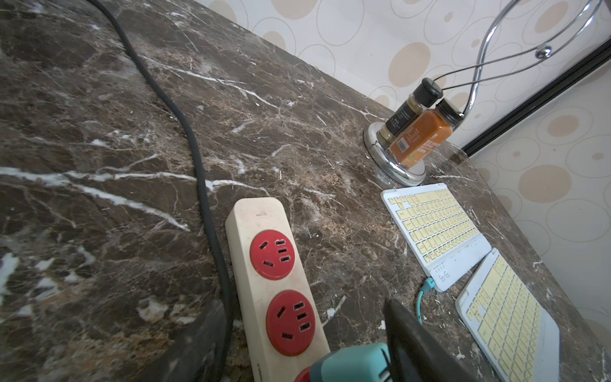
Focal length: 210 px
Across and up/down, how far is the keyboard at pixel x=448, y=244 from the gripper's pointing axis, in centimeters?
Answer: Right 23.8 cm, then down 14.3 cm
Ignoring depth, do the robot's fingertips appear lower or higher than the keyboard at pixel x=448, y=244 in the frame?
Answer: Lower
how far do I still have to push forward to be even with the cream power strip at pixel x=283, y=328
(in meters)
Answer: 0.024 m
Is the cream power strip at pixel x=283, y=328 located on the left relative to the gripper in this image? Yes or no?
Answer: Yes
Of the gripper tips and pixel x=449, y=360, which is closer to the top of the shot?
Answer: The gripper tips
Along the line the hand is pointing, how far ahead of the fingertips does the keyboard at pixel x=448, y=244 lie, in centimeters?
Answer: 21.1 cm
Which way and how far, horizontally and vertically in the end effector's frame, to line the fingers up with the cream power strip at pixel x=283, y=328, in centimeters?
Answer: Left 1.3 cm, then down 5.0 cm
